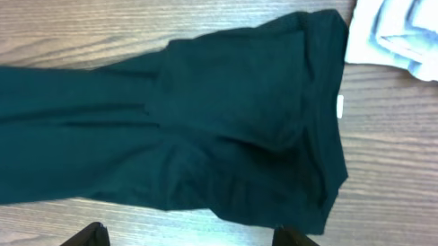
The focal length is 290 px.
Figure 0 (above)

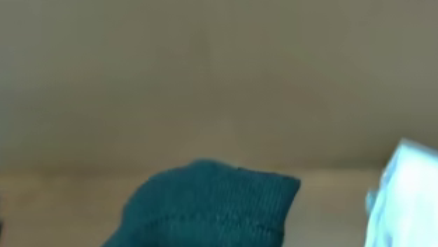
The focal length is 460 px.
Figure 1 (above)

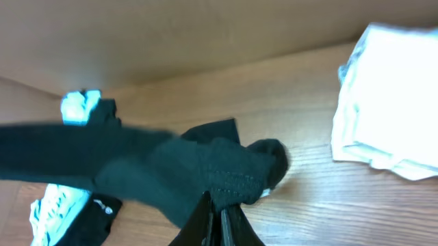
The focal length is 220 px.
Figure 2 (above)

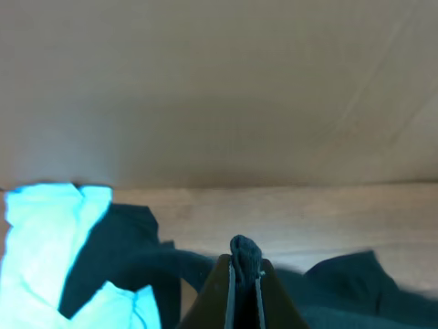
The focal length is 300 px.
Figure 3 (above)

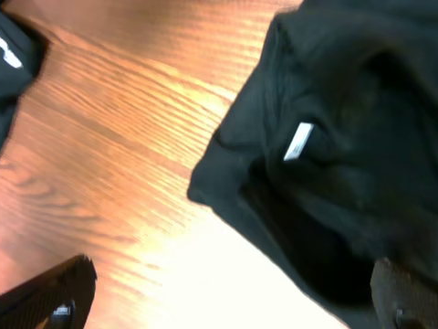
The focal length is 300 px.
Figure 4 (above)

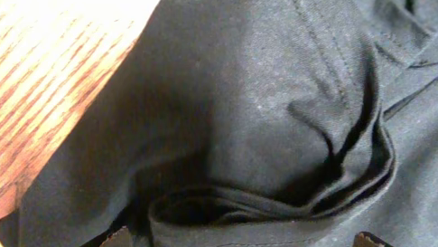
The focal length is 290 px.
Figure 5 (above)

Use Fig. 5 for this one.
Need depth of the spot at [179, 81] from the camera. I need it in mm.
Close to 132 millimeters.

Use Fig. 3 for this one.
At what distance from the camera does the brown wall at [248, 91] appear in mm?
It's roughly 443 millimeters from the lens.

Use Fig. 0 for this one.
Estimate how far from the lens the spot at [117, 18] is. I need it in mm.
I'd estimate 372 millimeters.

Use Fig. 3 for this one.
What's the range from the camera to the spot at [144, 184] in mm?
I'd estimate 683 millimeters.

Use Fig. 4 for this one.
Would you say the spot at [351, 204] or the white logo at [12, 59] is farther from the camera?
The white logo at [12, 59].

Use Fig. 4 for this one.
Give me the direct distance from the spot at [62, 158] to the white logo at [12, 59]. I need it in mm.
Somewhere around 105 millimeters.

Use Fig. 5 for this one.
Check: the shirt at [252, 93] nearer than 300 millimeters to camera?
Yes.

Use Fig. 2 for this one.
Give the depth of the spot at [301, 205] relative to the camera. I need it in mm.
Its depth is about 459 millimeters.

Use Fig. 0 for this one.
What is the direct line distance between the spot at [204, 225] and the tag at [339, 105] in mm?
~223 millimeters

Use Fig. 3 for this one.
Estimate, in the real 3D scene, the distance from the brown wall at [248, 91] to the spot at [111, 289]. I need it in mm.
About 425 millimeters.

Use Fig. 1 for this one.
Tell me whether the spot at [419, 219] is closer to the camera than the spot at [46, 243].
Yes.

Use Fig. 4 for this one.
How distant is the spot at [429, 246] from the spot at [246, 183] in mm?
I'd say 126 millimeters.

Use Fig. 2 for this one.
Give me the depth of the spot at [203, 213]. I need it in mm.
Looks like 71 millimeters.

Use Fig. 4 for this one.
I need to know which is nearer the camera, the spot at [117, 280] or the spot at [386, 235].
The spot at [386, 235], it seems.

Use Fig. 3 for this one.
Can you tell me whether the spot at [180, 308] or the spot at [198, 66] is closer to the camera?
The spot at [198, 66], by the look of it.

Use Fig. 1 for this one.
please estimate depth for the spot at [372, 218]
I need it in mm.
I'd say 703 millimeters.

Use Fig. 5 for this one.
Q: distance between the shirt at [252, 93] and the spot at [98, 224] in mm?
Around 99 millimeters, point to point.

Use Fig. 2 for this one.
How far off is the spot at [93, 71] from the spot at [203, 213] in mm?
Around 785 millimeters.

